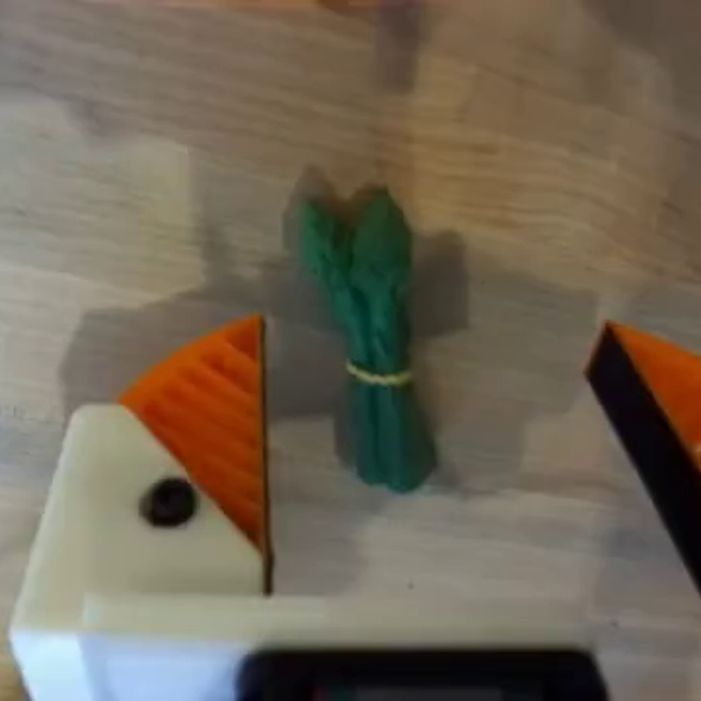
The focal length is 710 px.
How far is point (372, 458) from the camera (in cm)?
23.8
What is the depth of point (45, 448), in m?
0.23
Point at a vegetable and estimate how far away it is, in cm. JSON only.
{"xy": [370, 341], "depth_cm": 22.2}
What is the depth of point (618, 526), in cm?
28.7
